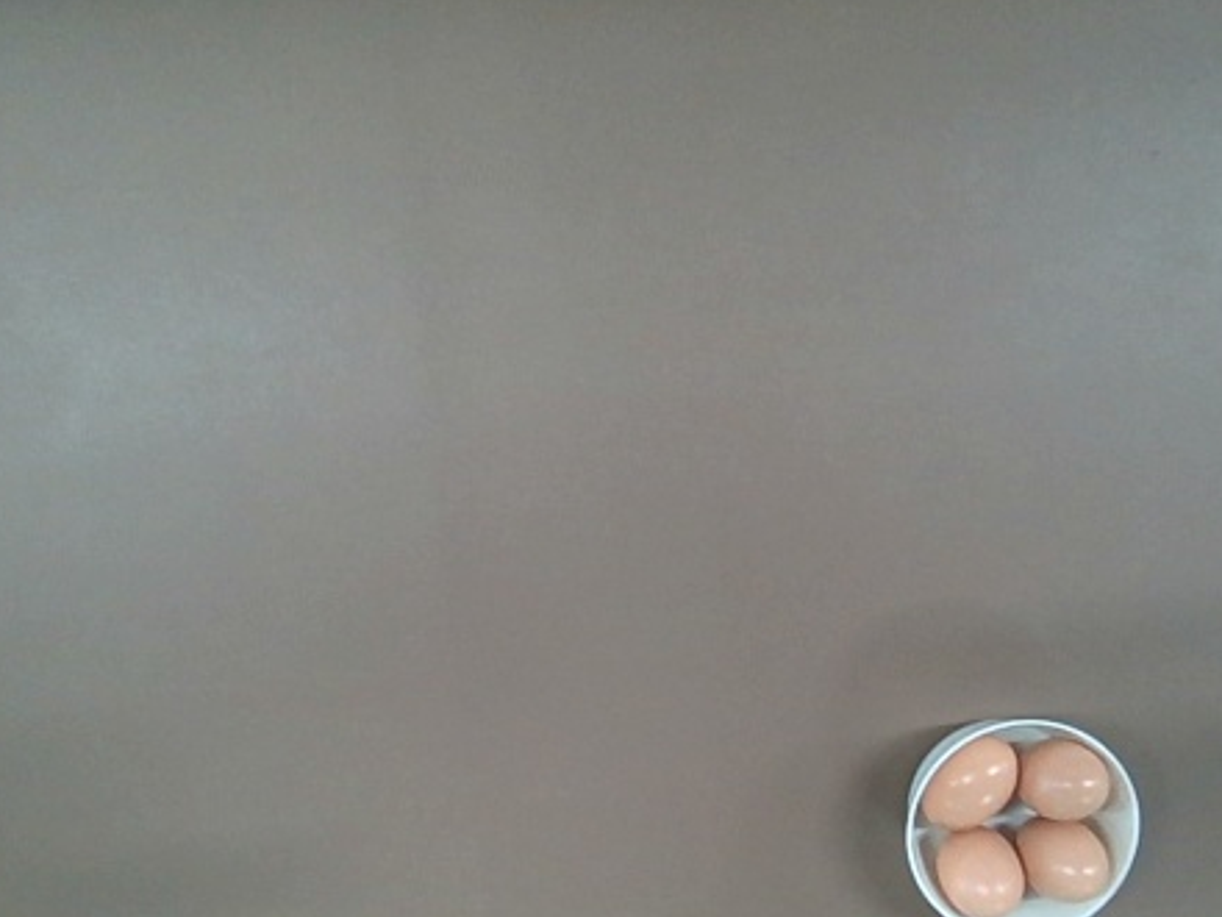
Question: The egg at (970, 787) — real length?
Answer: 2.1 inches

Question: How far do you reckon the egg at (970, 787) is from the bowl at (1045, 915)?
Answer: 3.4 inches

